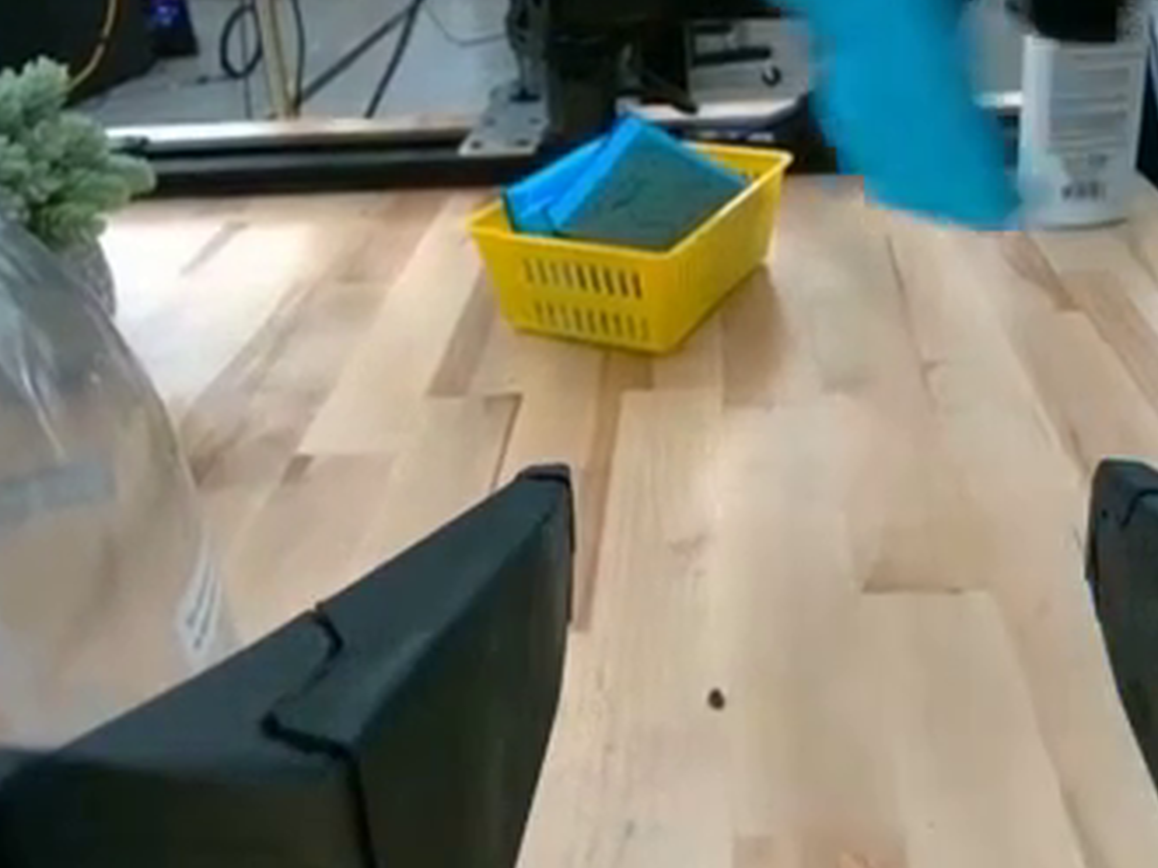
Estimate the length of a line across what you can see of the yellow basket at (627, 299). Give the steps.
True span ≈ 15.2 cm
Edge pixels: (501, 300), (774, 221)
Span in pixels = √((774 - 501)² + (300 - 221)²) = 284 px
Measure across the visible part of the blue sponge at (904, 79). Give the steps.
True span ≈ 5.1 cm
Edge pixels: (819, 108), (972, 57)
Span in pixels = √((972 - 819)² + (108 - 57)²) = 161 px
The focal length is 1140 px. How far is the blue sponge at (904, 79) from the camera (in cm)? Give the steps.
Distance from the camera = focal length × true span / span in pixels = 1140 × 5.1 / 161 = 36.1 cm
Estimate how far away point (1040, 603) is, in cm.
36.9
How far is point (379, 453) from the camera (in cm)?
46.6
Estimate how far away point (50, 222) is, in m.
0.486
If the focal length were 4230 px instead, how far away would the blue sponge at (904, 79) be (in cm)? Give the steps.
Distance from the camera = focal length × true span / span in pixels = 4230 × 5.1 / 161 = 134.0 cm
